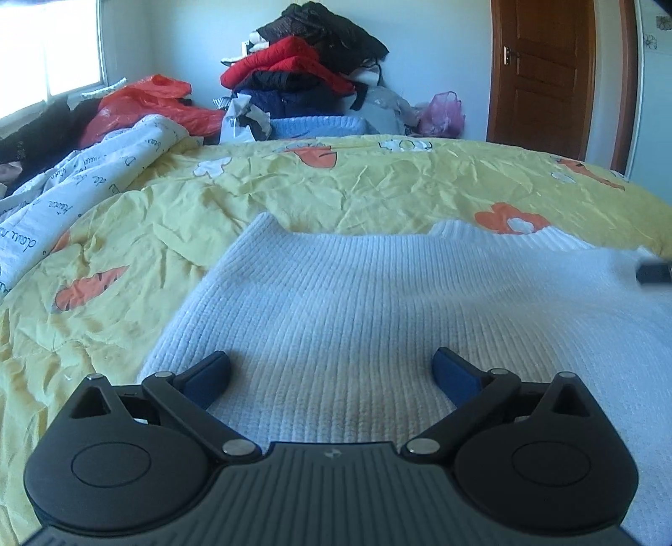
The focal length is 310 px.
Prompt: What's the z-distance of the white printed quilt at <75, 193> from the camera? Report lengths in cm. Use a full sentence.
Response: From the look of it, the white printed quilt at <75, 193> is 31.2 centimetres from the camera.

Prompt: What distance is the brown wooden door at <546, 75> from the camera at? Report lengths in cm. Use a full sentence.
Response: Along the camera's viewing axis, the brown wooden door at <546, 75> is 154.1 centimetres out.

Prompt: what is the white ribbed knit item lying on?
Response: the yellow bed cover

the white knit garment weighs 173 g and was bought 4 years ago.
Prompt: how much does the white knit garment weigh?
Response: 173 g

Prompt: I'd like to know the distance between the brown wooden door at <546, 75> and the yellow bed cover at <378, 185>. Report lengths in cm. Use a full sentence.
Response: Between the brown wooden door at <546, 75> and the yellow bed cover at <378, 185>, the distance is 235.4 centimetres.

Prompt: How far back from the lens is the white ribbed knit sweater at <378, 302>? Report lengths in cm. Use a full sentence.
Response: The distance from the camera to the white ribbed knit sweater at <378, 302> comes out to 17.2 centimetres.

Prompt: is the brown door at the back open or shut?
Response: shut

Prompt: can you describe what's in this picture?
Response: a black gripper is over a white ribbed knit garment laid on a bed with a yellow patterned cover, with piles of clothes and a brown door behind it.

